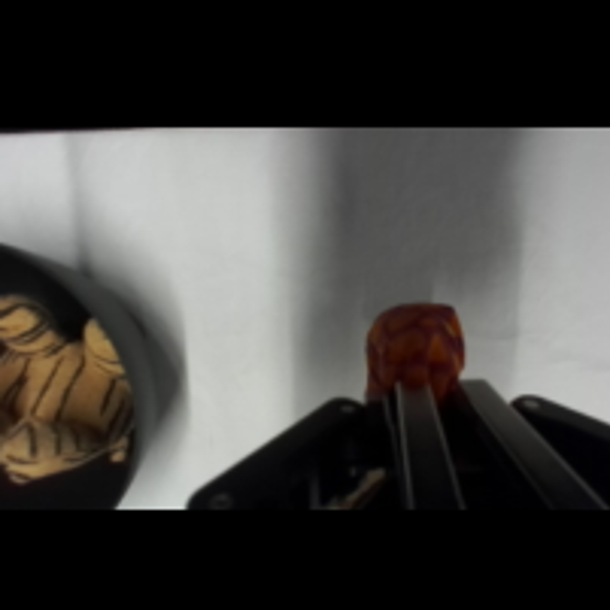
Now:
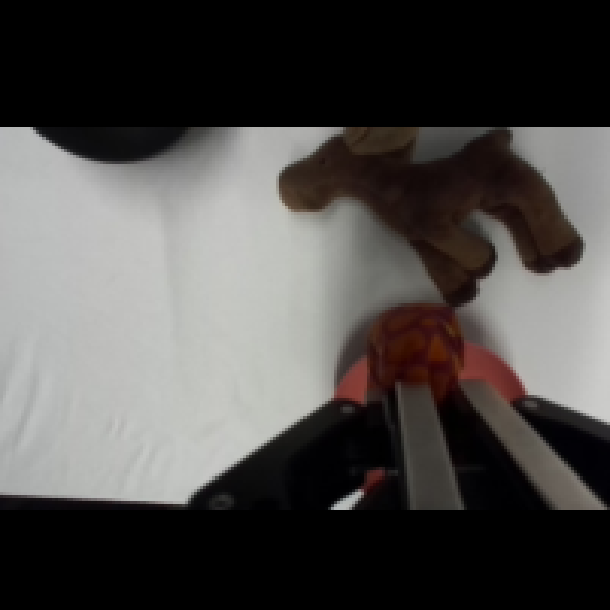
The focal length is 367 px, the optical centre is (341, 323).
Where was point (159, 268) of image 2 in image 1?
out of view
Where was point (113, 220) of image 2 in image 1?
out of view
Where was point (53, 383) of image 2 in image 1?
out of view
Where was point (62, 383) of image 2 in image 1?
out of view
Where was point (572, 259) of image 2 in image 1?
out of view
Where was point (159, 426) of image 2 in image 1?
out of view
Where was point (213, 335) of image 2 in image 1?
out of view
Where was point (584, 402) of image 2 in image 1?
out of view
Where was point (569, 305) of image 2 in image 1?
out of view
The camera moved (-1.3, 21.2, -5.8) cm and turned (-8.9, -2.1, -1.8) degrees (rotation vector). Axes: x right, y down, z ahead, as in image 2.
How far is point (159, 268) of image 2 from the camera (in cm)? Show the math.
Same point in image 1: out of view, so can't triangulate
Depth ≈ 35.6 cm
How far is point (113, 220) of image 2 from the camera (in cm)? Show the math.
Same point in image 1: out of view, so can't triangulate
Depth ≈ 34.5 cm
